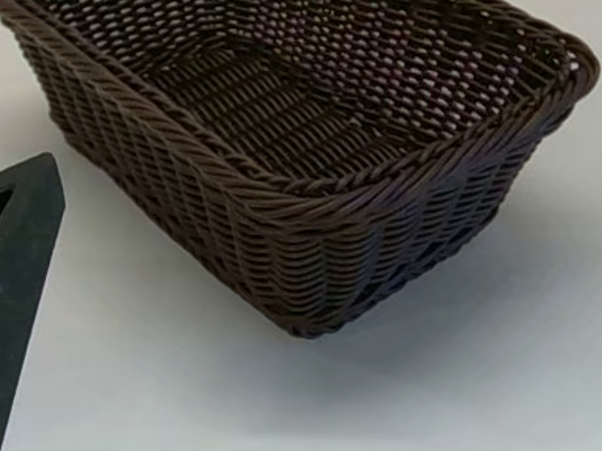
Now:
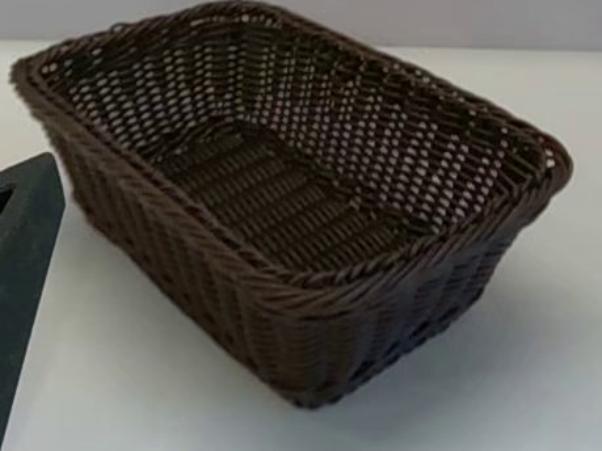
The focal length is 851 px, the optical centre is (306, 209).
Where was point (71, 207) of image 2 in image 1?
[51, 132]
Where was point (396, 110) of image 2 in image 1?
[402, 16]
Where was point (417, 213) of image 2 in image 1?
[425, 128]
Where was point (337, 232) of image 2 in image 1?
[338, 151]
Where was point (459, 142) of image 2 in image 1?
[471, 48]
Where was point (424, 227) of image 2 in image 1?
[433, 139]
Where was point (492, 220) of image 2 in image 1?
[511, 125]
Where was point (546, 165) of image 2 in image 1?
[569, 68]
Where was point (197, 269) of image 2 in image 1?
[183, 183]
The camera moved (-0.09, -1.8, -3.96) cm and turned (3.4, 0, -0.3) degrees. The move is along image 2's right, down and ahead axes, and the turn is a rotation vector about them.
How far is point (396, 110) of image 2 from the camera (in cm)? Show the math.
Match in image 1: (402, 16)
Lens distortion: small
With the camera's turn undone = (402, 16) rotated by (-3.4, 0, 0.3) degrees = (402, 69)
Parallax in y = 69 - 110 = -41 px
Pixels from centre = 69 - 209 = -140 px
Depth = (focal length * move down - pixels from centre * move ahead) / parallax = (851 * (-1.8) - (-140) * (-3.96)) / (-41) = (-1531.8 - 554.4) / (-41) = -2086.2 / (-41) = 50.9 cm
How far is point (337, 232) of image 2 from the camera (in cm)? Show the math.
Match in image 1: (338, 151)
Lens distortion: small
With the camera's turn undone = (338, 151) rotated by (-3.4, 0, 0.3) degrees = (338, 202)
Parallax in y = 202 - 232 = -30 px
Pixels from centre = 202 - 209 = -7 px
Depth = (focal length * move down - pixels from centre * move ahead) / parallax = (851 * (-1.8) - (-7) * (-3.96)) / (-30) = (-1531.8 - 27.72) / (-30) = -1559.52 / (-30) = 52.0 cm
